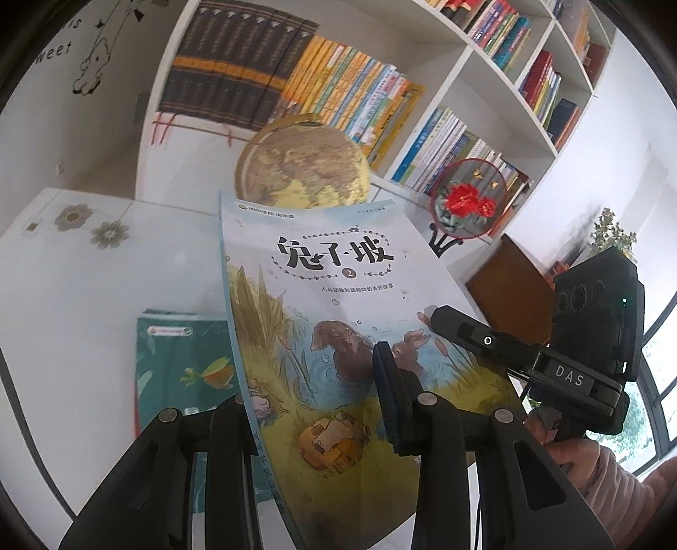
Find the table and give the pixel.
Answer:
[85, 296]

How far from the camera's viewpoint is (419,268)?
0.591 feet

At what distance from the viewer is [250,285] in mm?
125

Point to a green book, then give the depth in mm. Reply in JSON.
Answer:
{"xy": [186, 364], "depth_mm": 241}

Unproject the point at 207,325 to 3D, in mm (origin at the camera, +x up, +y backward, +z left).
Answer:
(-53, -291, 157)

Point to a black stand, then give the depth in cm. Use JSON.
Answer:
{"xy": [442, 246], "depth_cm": 62.7}

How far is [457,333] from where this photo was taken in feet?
0.476

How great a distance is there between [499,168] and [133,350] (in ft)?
2.971

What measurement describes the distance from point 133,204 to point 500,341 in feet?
1.957

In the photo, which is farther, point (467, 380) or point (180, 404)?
point (180, 404)

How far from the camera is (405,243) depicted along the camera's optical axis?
0.635ft

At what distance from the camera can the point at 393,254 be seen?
185 millimetres

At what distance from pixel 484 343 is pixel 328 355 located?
0.093m

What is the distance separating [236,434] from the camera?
0.062 meters

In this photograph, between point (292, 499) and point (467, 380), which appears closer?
point (292, 499)

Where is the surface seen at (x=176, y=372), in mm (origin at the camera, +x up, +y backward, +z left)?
(-96, -228, 170)

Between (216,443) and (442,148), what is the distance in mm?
671

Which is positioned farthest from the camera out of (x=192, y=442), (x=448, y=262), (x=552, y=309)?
(x=448, y=262)

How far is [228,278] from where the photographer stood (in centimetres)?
12.2

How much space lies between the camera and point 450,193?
0.505 meters
